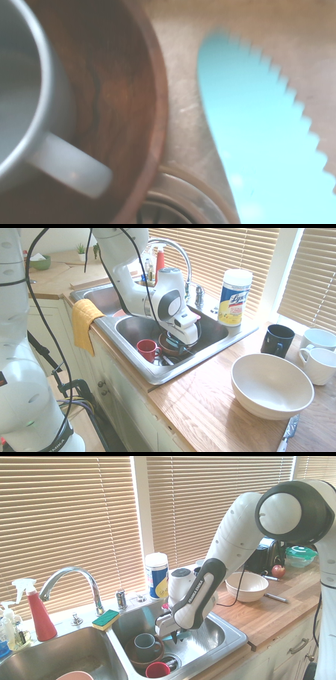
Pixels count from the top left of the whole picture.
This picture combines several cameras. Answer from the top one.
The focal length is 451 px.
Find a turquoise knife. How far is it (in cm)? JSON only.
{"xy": [279, 182], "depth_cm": 25.3}
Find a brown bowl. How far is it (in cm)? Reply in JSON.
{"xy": [119, 77], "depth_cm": 23.5}
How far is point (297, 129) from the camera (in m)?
0.258
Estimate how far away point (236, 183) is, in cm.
25.3
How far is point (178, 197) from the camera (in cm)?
24.9
